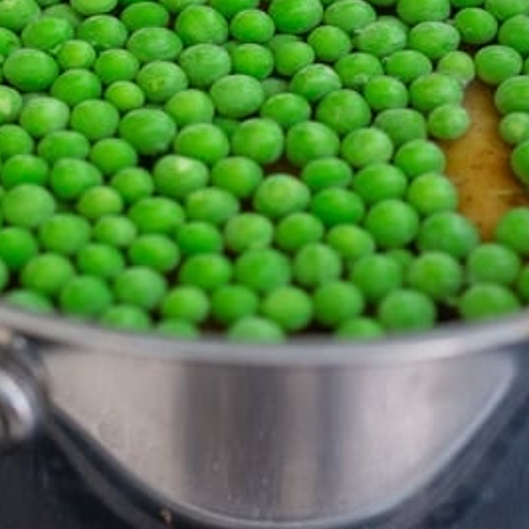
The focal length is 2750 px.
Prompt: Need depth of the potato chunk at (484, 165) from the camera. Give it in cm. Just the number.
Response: 49

